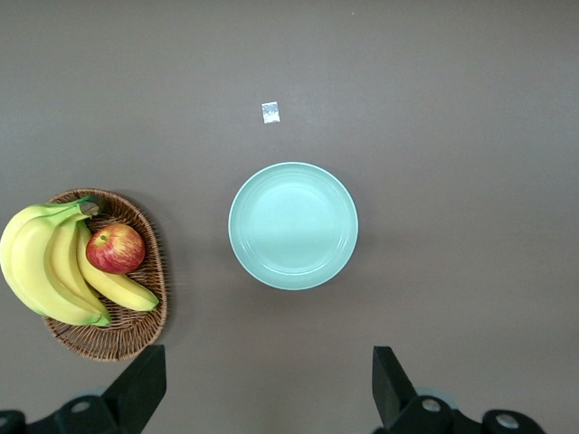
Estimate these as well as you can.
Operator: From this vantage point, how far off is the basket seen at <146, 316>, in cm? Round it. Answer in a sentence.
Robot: In camera coordinates, the basket seen at <146, 316> has a depth of 57 centimeters.
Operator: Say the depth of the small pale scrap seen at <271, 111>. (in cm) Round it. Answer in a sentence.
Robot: The small pale scrap seen at <271, 111> lies at roughly 53 centimeters from the camera.
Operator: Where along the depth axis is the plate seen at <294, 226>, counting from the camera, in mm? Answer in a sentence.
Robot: Measured from the camera, the plate seen at <294, 226> is 551 millimeters away.
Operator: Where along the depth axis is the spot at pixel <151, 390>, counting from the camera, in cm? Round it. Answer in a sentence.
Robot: The estimated depth of the spot at pixel <151, 390> from the camera is 14 centimeters.
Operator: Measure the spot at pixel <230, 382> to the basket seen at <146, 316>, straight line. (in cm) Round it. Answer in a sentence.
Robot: The direct distance between the spot at pixel <230, 382> and the basket seen at <146, 316> works out to 18 centimeters.
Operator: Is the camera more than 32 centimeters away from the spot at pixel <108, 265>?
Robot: yes
